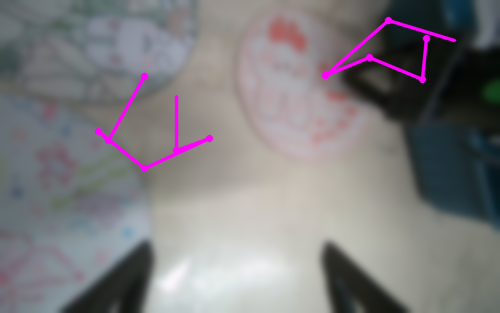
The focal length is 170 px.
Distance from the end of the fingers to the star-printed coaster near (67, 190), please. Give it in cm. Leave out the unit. 13.1
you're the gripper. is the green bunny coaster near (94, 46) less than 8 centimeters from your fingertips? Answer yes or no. no
